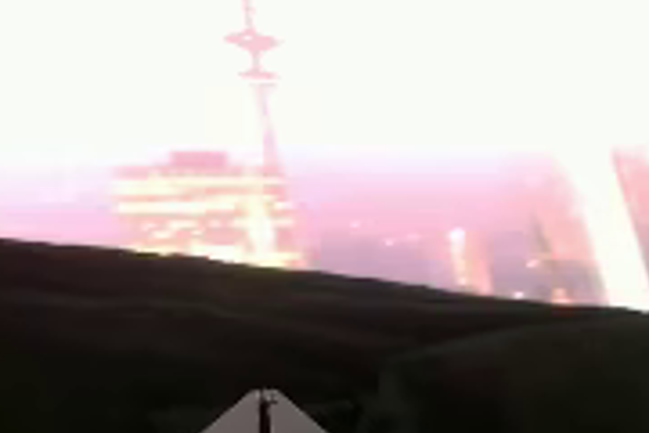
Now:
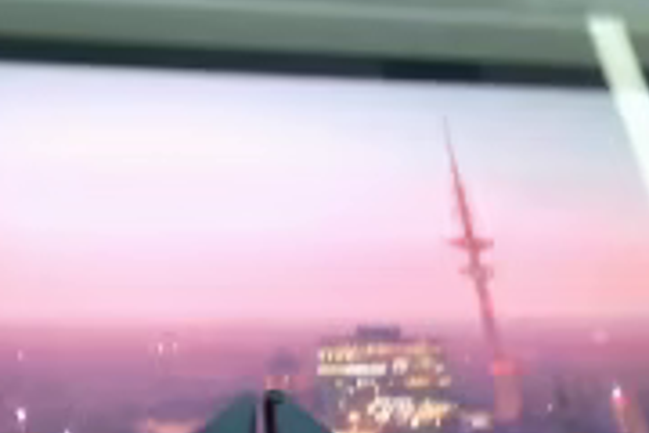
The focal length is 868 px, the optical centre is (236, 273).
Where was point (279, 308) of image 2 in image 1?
[69, 126]
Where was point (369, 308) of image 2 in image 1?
[188, 127]
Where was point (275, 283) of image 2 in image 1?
[65, 91]
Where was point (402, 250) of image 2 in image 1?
[232, 50]
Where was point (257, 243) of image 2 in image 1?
[41, 35]
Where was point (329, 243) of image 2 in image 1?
[139, 38]
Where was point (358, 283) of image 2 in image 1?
[175, 93]
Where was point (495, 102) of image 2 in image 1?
out of view
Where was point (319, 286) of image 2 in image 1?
[123, 97]
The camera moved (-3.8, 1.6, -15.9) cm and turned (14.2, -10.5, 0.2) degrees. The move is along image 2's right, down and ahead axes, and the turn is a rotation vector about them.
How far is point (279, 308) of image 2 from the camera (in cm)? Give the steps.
In image 1: (69, 126)
Lens distortion: small
Without the rotation = (69, 126) rotated by (-14.2, 10.5, -0.2) degrees = (232, 344)
Shift in x = 232 - 279 = -47 px
Pixels from centre = 232 - 236 = -4 px
Depth = (focal length · move right - pixels from centre · move ahead) / shift = (868 · (-3.8) - (-4) · (-15.9)) / (-47) = (-3298.4 - 63.6) / (-47) = -3362 / (-47) = 71.5 cm
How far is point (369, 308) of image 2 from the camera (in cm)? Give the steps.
In image 1: (188, 127)
Lens distortion: small
Without the rotation = (188, 127) rotated by (-14.2, 10.5, -0.2) degrees = (348, 344)
Shift in y = 344 - 308 = 36 px
Pixels from centre = 344 - 273 = 71 px
Depth = (focal length · move down - pixels from centre · move ahead) / shift = (868 · 1.6 - 71 · (-15.9)) / 36 = (1388.8 - (-1128.9)) / 36 = 2517.7 / 36 = 69.9 cm
